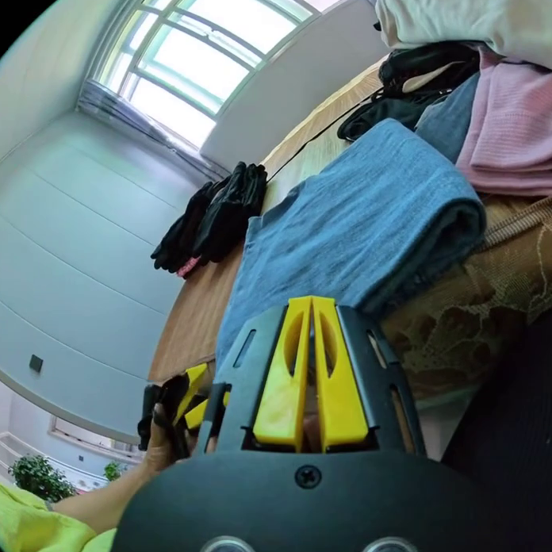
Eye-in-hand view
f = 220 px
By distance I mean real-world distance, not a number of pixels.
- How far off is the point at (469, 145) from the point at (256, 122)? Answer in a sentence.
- In the real scene, the point at (256, 122) and the point at (469, 145) are separated by 105.0 inches, point to point.
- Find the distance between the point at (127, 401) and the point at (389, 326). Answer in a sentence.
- The straight-line distance between the point at (127, 401) and the point at (389, 326) is 85.6 inches.
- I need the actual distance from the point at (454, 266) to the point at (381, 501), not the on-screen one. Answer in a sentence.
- From the point at (454, 266) to the point at (381, 501) it is 6.8 inches.
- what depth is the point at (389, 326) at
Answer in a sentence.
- The point at (389, 326) appears at a camera distance of 7.1 inches.
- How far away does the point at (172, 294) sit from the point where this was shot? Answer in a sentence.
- The distance from the camera to the point at (172, 294) is 83.3 inches.
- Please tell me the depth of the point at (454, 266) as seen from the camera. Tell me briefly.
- The point at (454, 266) is at a depth of 5.5 inches.
